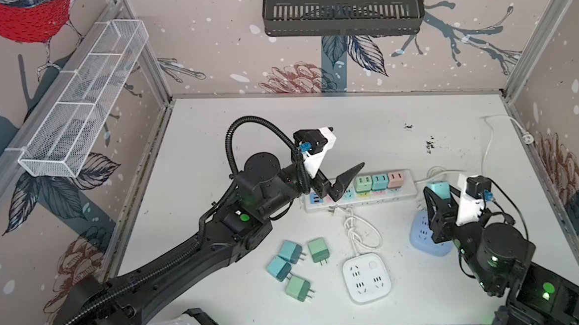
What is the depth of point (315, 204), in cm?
93.5
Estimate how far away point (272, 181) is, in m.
0.558
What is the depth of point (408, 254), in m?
0.885
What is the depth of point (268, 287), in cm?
83.4
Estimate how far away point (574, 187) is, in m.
0.958
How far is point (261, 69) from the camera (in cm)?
121.0
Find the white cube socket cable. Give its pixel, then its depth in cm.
(361, 231), 92.4 cm
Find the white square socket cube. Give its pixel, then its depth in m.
(366, 276), 0.824 m
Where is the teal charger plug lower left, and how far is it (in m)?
(280, 268), 0.841 m
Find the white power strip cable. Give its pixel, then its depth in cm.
(528, 139), 114.4 cm
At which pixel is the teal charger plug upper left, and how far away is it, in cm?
(291, 251), 87.1 cm
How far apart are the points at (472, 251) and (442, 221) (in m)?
0.067
